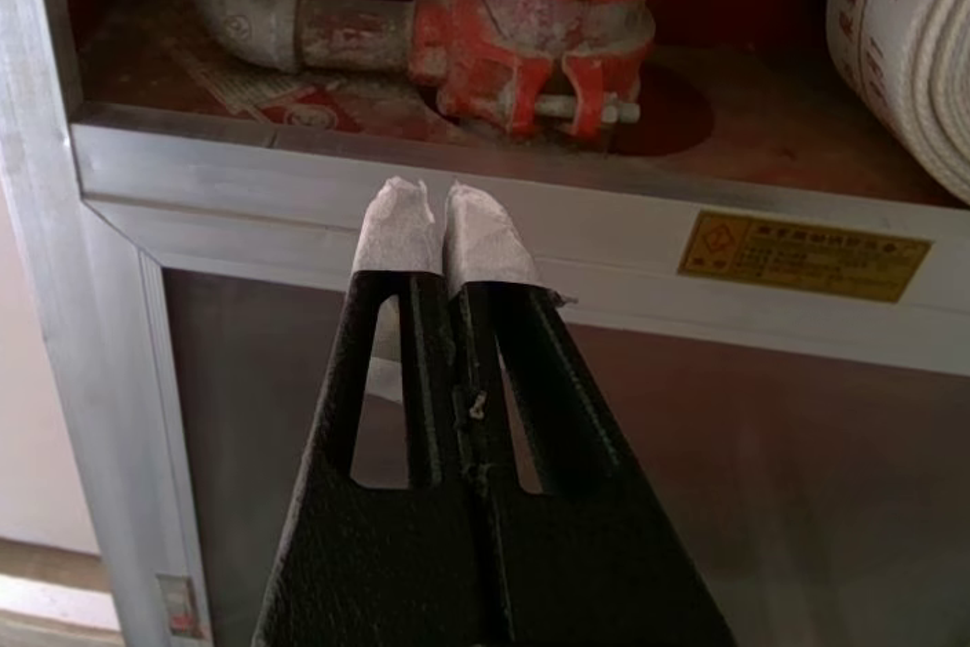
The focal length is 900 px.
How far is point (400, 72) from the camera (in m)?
0.433
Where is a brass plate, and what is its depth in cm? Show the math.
Pixel: (805, 255)
Edges: (687, 241), (915, 273)
Apparent span = √((915 - 687)² + (273 - 241)²) = 230 px
Physical span ≈ 9.4 cm
Depth = focal length × physical span / apparent span = 900 × 9.4 / 230 = 36.8 cm
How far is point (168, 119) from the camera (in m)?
0.398
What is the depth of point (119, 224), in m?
0.422
